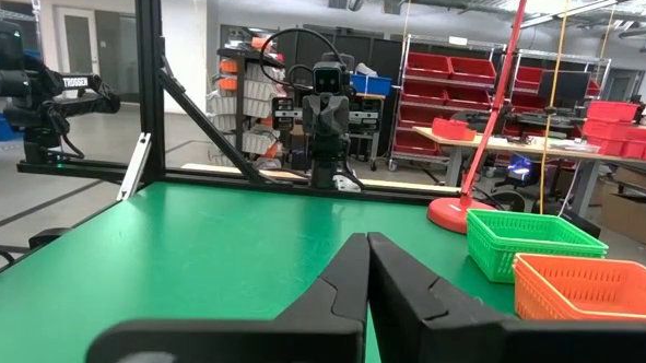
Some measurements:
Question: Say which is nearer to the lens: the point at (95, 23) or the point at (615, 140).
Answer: The point at (615, 140)

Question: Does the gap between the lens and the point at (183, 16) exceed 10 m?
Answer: No

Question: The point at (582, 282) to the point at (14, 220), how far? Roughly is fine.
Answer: Approximately 2.8 m

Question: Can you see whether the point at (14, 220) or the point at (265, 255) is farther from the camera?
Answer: The point at (14, 220)

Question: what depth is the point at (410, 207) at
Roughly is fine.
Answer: Approximately 0.7 m

